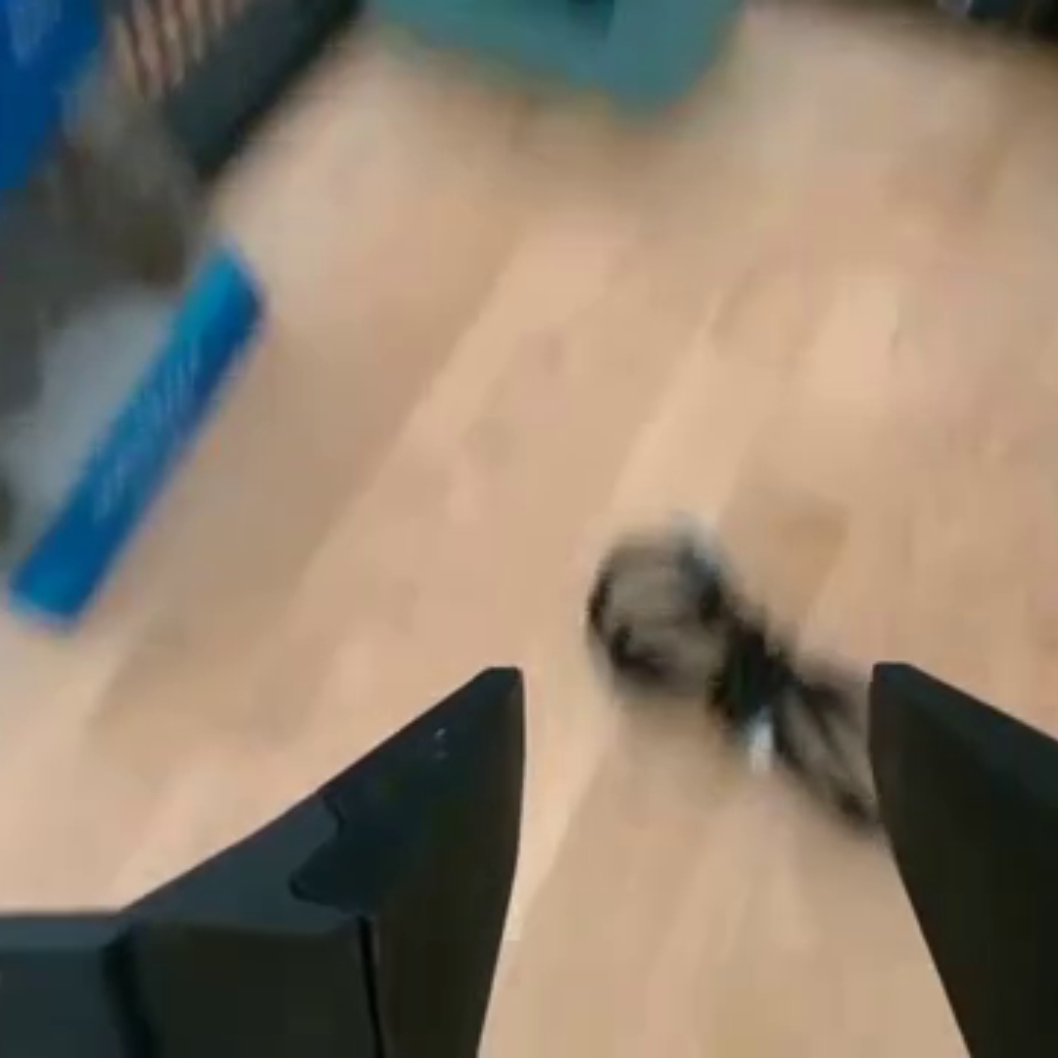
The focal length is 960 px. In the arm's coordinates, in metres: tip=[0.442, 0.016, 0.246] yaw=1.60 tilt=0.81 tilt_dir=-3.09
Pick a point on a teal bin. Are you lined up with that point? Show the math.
Teal bin: at (630, 48)
Where the gripper would land if lowered vertically: (669, 906)
Gap right in the picture ≈ -0.012 m
Gap up in the picture ≈ 0.367 m
Picture right, in the arm's axes = (cos(yaw), sin(yaw)) = (cos(1.60), sin(1.60)) = (-0.029, 1.000)
Picture up, in the arm's axes = (-sin(yaw), cos(yaw)) = (-1.000, -0.029)
Move = gap right · picture right + gap up · picture up = -0.012 · (-0.029, 1.000) + 0.367 · (-1.000, -0.029) = (-0.367, -0.023) m
Goal = tip + move = (0.442, 0.016) + (-0.367, -0.023) = (0.075, -0.007) m
Distance to move = √((-0.367)² + (-0.023)²) = 0.368 m
Lined up (within 0.02 m)? 0.368 ≥ 0.02, so no
